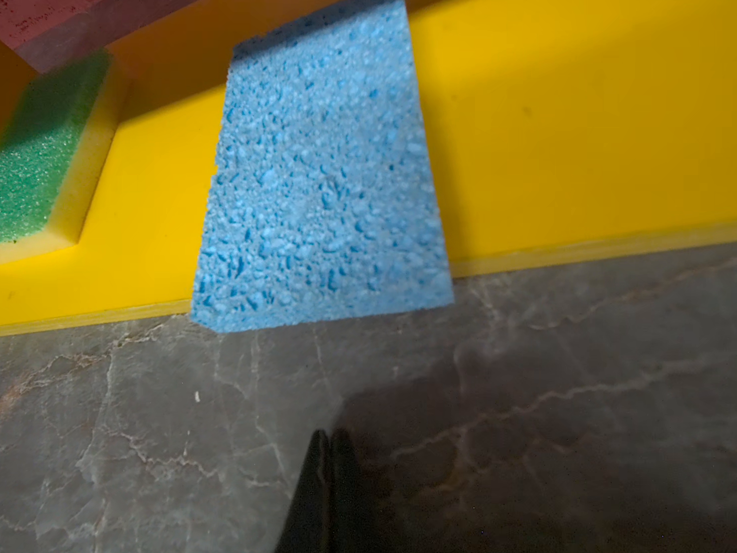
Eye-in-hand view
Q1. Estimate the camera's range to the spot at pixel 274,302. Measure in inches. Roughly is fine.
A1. Somewhere near 4 inches.

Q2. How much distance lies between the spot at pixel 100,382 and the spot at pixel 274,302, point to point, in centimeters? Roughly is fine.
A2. Just about 10 centimeters.

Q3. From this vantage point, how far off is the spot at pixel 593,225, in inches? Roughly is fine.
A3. 4 inches from the camera.

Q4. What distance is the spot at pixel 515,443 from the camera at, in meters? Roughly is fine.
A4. Maybe 0.09 meters.

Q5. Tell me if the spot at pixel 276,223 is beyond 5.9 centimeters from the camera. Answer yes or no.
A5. Yes

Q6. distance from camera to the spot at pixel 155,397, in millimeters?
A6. It's about 122 millimeters away.

